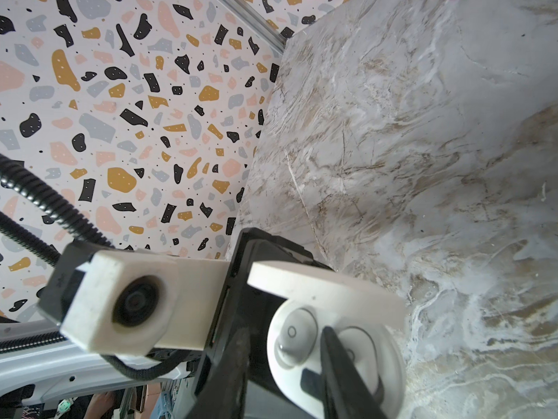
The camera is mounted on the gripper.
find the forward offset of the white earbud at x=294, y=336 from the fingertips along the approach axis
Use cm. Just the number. 0.7
